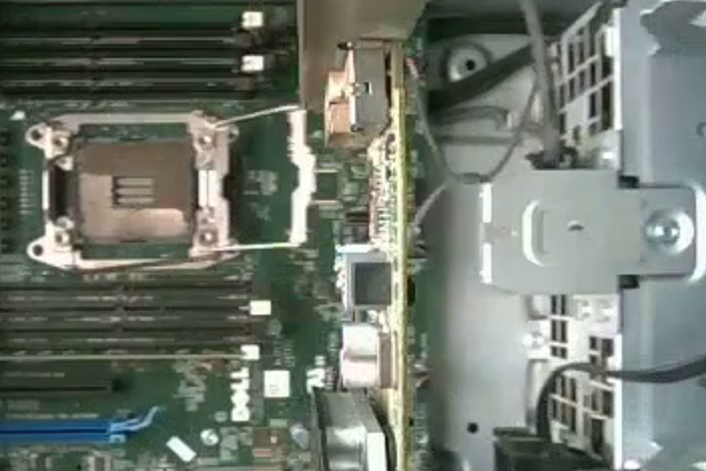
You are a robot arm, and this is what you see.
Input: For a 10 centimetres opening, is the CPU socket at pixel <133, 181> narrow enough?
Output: yes
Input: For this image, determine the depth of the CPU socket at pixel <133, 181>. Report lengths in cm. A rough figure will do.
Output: Approximately 38 centimetres.
